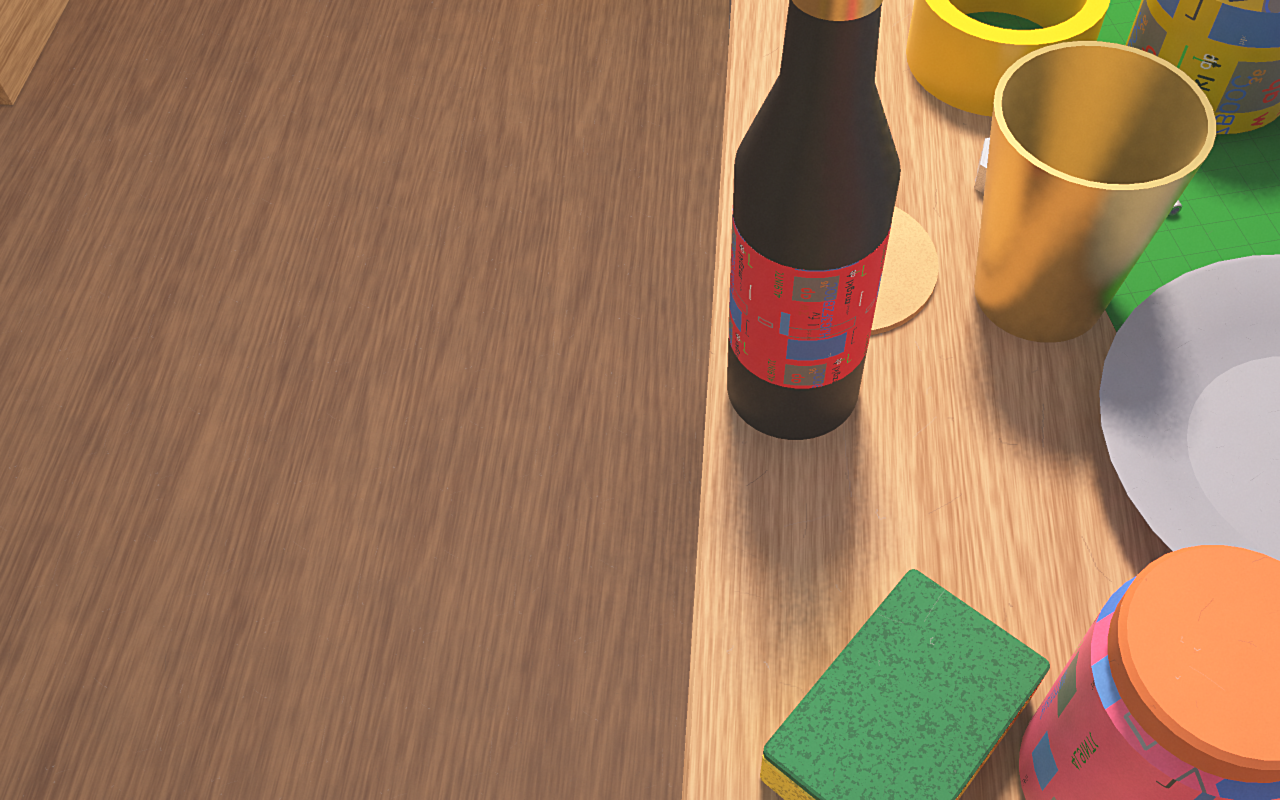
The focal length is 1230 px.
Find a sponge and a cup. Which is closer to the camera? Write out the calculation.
Sponge: pixel (905, 704), depth ~ 43.8 cm
Cup: pixel (1063, 220), depth ~ 48.9 cm
Compare the depths: 43.8 < 48.9
Closer: sponge
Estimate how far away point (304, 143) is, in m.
1.97
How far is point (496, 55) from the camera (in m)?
2.08
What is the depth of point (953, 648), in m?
0.45
